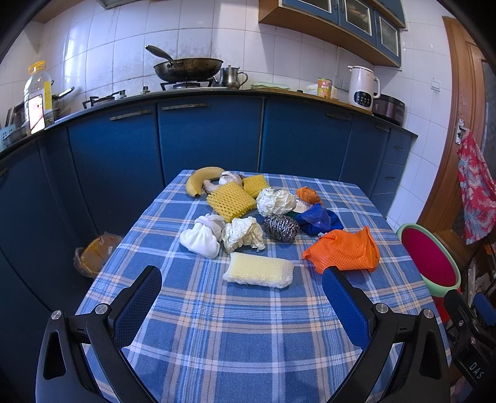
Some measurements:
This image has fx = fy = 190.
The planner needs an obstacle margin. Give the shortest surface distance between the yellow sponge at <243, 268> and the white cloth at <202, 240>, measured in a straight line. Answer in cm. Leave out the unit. 2
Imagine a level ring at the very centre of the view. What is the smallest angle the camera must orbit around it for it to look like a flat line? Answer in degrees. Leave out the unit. 31
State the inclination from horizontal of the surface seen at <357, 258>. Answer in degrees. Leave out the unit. 29
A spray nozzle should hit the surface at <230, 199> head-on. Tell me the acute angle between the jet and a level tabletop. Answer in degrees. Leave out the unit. 73
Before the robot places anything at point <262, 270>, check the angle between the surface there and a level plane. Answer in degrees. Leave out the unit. 2
